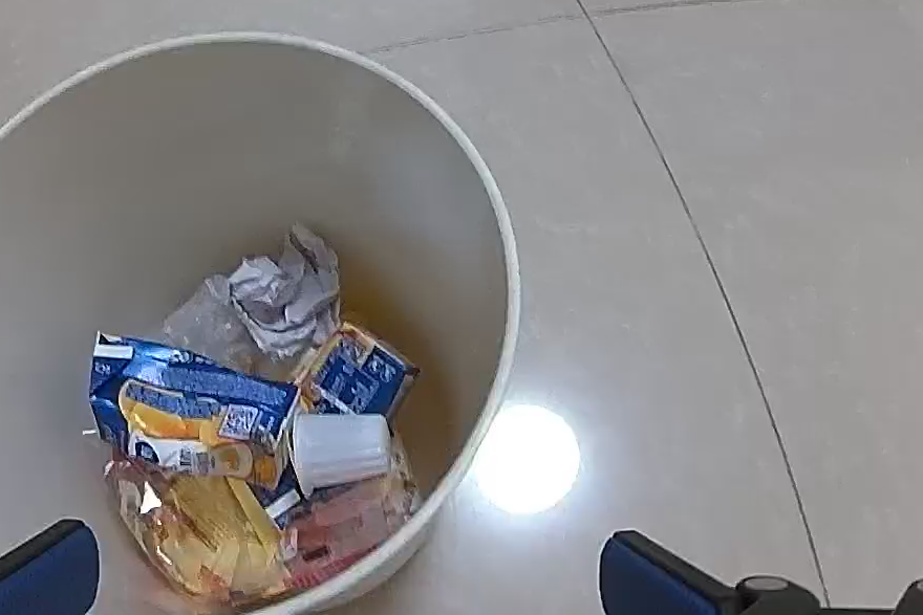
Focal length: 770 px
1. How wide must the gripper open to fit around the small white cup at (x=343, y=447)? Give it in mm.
About 50 mm.
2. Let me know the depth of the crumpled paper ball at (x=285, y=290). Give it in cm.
About 40.0 cm.
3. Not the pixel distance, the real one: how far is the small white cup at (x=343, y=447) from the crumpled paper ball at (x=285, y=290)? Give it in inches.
About 3.6 in.
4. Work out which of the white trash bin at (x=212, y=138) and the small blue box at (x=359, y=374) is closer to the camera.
The white trash bin.
